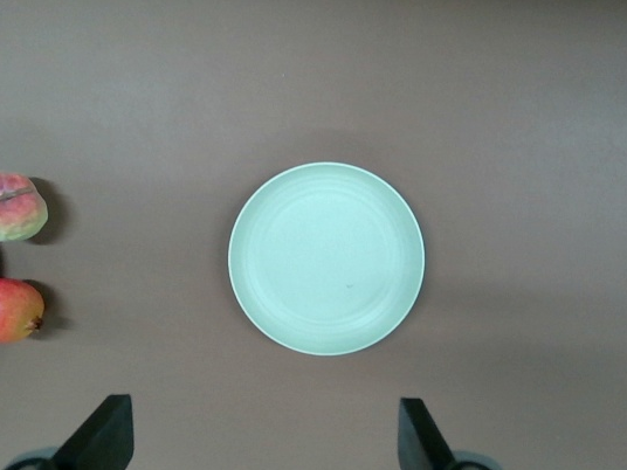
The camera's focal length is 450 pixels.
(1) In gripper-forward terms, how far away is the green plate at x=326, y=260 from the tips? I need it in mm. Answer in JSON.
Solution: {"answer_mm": 385}
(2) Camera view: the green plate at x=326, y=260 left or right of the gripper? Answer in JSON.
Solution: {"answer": "right"}
